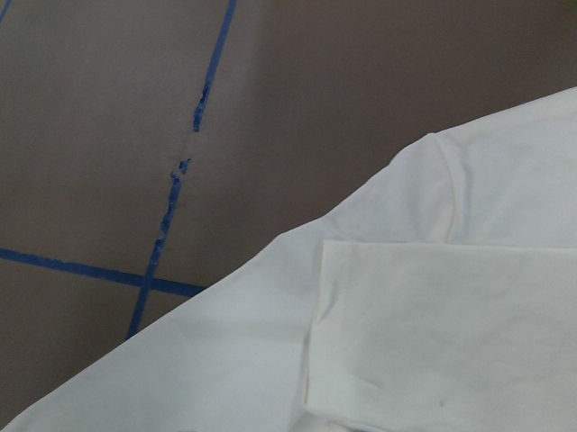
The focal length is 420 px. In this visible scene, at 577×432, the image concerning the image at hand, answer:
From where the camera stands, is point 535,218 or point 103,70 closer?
point 535,218

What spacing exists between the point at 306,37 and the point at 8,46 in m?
0.44

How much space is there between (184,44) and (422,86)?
0.25 meters

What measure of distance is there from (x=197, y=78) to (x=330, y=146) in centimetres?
16.6

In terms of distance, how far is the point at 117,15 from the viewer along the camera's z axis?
49.4cm

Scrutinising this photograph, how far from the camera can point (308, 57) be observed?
0.37 m

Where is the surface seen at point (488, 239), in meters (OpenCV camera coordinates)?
(0.127, 0.016, 0.267)

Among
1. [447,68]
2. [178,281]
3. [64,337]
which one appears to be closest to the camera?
[447,68]

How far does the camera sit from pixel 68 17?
0.53 metres

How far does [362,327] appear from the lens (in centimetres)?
27.5

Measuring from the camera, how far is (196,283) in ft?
1.10

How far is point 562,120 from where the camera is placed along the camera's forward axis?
0.27 meters

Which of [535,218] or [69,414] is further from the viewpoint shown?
[69,414]

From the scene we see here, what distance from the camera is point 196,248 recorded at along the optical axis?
34.6cm

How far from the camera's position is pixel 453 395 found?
0.803ft

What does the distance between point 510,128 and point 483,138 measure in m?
0.02

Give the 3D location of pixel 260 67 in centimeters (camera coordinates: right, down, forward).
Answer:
(-2.7, -13.6, 38.6)

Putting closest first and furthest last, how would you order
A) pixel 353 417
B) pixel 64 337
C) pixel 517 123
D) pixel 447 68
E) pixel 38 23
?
pixel 353 417
pixel 517 123
pixel 447 68
pixel 64 337
pixel 38 23

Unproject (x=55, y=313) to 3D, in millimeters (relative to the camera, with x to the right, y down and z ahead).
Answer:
(-214, 91, 380)

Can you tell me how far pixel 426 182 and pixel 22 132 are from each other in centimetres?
46.0

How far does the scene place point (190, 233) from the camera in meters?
0.35

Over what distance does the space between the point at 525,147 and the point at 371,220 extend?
0.367 feet

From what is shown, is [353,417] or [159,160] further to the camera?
[159,160]
